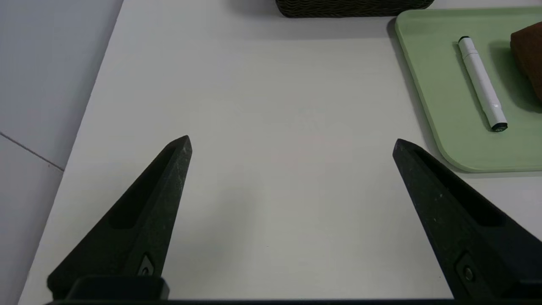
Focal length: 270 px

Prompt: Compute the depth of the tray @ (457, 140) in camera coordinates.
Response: 31.8 cm

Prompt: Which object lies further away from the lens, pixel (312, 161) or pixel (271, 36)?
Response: pixel (271, 36)

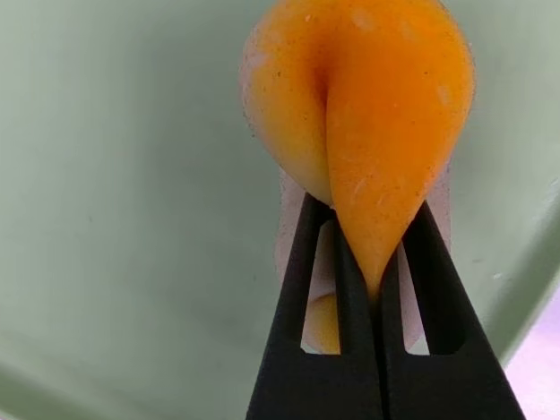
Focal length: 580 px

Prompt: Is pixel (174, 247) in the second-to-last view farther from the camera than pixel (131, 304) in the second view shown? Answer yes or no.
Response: yes

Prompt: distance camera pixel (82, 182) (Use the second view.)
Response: 17.5 cm

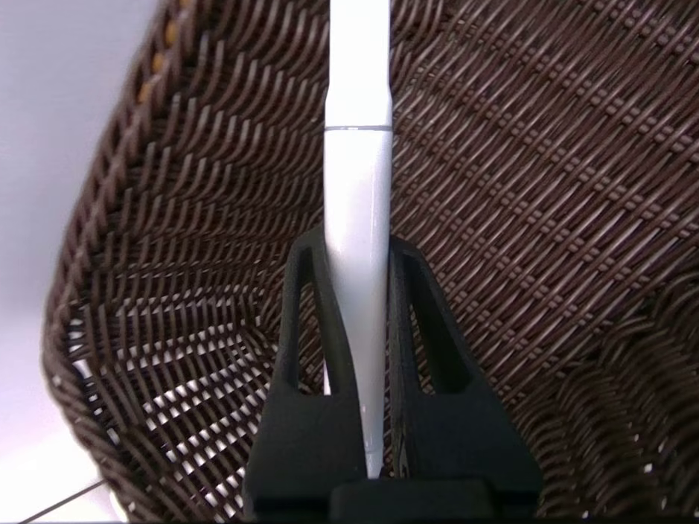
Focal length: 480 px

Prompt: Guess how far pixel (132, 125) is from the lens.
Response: 15.5 cm

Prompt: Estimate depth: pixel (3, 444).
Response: 28.5 cm

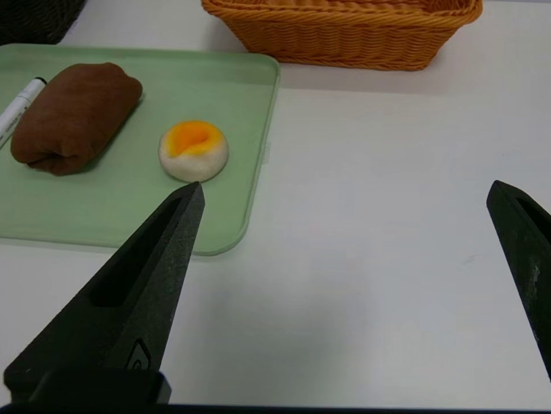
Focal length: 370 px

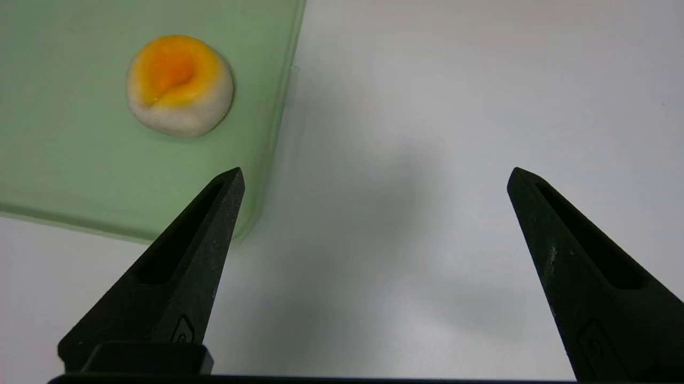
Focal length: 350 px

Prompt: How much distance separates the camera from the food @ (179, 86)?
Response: 21.3 cm

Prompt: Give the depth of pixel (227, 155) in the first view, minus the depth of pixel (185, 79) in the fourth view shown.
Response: -14.4 cm

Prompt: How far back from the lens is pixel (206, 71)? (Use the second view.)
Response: 16.6 cm

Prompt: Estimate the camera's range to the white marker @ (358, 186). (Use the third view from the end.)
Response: 15.0 cm

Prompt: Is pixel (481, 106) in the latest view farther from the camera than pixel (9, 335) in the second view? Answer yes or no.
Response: yes

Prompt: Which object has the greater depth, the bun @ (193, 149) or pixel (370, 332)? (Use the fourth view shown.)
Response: the bun @ (193, 149)

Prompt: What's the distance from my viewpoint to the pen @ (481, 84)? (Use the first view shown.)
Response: 34.1 cm

